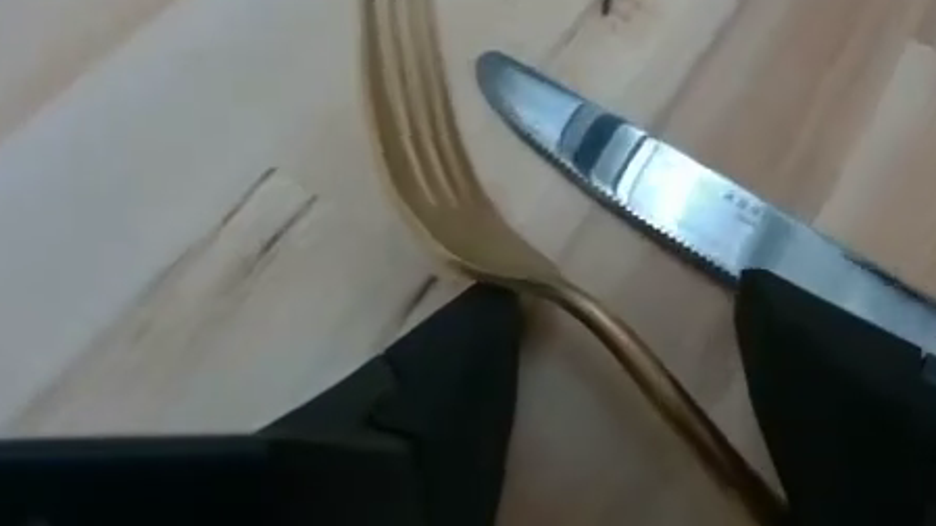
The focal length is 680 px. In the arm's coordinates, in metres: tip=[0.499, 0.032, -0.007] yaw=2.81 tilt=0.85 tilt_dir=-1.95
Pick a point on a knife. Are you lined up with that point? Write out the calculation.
Knife: pixel (697, 209)
Where the gripper would land, going straight down: (629, 302)
Offset right in the image ≈ 0.009 m
Offset up in the image ≈ 0.010 m
Image right, in the arm's axes = (cos(yaw), sin(yaw)) = (cos(2.81), sin(2.81)) = (-0.946, 0.326)
Image up, in the arm's axes = (-sin(yaw), cos(yaw)) = (-0.326, -0.946)
Move = offset right * image right + offset up * image up = 0.009 * (-0.946, 0.326) + 0.010 * (-0.326, -0.946) = (-0.012, -0.007) m
Target = tip + move = (0.499, 0.032) + (-0.012, -0.007) = (0.487, 0.025) m
Length of the move = sqrt((-0.012)^2 + (-0.007)^2) = 0.014 m
Lined up (within 0.02 m)? 0.014 < 0.02, so yes
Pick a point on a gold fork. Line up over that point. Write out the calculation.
Gold fork: pixel (440, 199)
Where the gripper would land, going straight down: (629, 302)
Offset right in the image ≈ -0.030 m
Offset up in the image ≈ 0.012 m
Image right, in the arm's axes = (cos(yaw), sin(yaw)) = (cos(2.81), sin(2.81)) = (-0.946, 0.326)
Image up, in the arm's axes = (-sin(yaw), cos(yaw)) = (-0.326, -0.946)
Move = offset right * image right + offset up * image up = -0.030 * (-0.946, 0.326) + 0.012 * (-0.326, -0.946) = (0.024, -0.021) m
Target = tip + move = (0.499, 0.032) + (0.024, -0.021) = (0.523, 0.011) m
Length of the move = sqrt(0.024^2 + (-0.021)^2) = 0.032 m
Lined up to begin with (within 0.02 m)? 0.032 >= 0.02, so no
